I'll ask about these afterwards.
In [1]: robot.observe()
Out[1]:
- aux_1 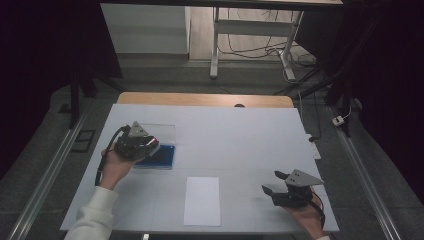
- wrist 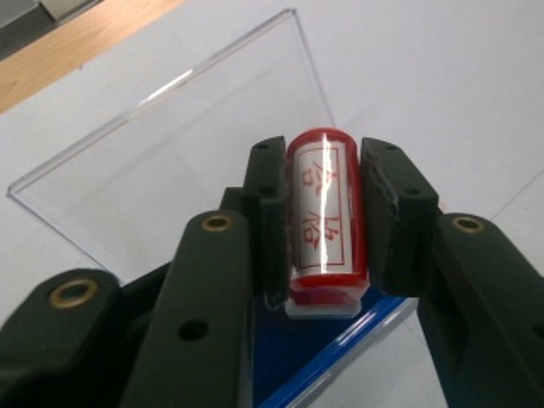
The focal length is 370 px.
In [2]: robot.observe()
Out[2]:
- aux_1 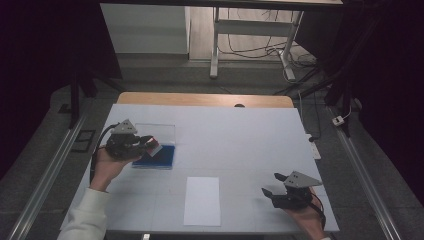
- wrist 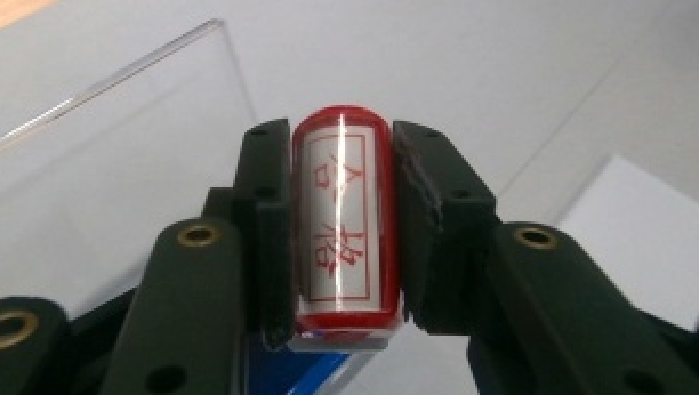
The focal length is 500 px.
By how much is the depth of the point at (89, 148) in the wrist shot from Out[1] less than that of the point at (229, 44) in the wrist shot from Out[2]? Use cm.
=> 5.4 cm
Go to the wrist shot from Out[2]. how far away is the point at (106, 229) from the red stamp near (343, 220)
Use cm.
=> 17.8 cm
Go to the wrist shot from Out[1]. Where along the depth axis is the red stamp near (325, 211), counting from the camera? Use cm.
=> 10.1 cm
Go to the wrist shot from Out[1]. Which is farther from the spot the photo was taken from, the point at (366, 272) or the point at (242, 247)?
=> the point at (366, 272)
